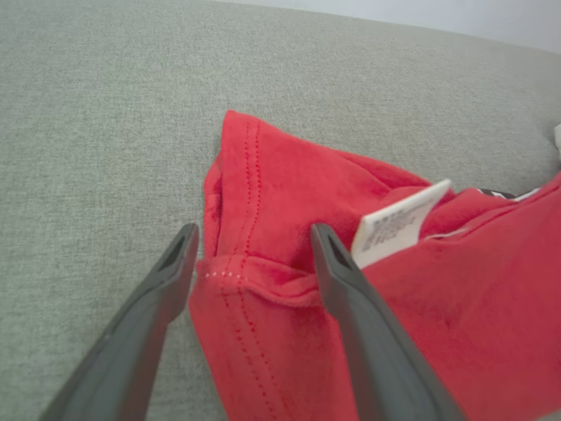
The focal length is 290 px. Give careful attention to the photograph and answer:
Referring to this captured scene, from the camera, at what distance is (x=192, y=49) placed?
0.609 ft

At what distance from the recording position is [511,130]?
21.8 cm

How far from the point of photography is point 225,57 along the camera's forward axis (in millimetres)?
188

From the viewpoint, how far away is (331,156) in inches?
5.52

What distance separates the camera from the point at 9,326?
0.087 metres

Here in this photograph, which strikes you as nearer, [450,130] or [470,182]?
[470,182]

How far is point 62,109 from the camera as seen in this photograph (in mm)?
134

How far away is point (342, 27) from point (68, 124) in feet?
0.814

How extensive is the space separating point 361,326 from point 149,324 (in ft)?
0.164

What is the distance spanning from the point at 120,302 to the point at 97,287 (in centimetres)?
1.1

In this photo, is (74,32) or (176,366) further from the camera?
(74,32)

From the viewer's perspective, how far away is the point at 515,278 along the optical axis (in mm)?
141

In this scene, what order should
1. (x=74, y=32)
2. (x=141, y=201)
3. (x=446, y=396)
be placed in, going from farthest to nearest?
(x=74, y=32)
(x=141, y=201)
(x=446, y=396)

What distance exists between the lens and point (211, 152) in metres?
0.139

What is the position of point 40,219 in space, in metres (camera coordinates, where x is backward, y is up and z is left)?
(-0.104, -0.004, 0.097)

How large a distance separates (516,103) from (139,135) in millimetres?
293

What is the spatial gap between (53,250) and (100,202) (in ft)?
0.084

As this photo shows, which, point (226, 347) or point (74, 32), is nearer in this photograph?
point (226, 347)

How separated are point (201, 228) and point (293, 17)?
0.765 feet

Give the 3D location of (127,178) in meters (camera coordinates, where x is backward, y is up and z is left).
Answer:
(-0.122, 0.014, 0.069)

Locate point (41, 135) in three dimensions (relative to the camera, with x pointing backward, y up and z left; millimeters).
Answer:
(-123, 36, 115)

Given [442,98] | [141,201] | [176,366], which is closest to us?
[176,366]

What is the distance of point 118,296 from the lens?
0.326 ft
